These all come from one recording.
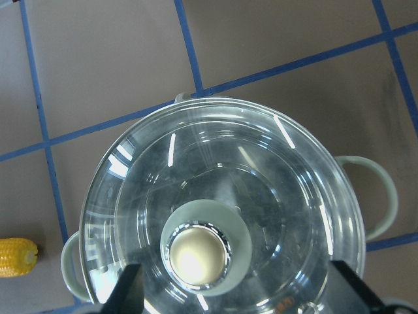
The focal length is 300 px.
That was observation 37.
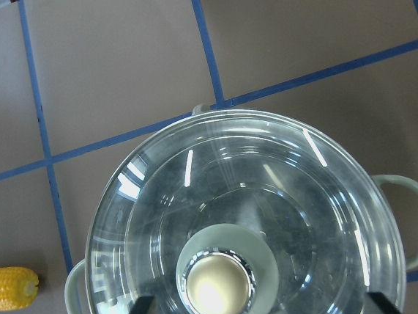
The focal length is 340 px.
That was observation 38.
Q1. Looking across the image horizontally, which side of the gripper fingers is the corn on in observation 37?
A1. Left.

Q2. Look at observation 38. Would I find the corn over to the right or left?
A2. Left.

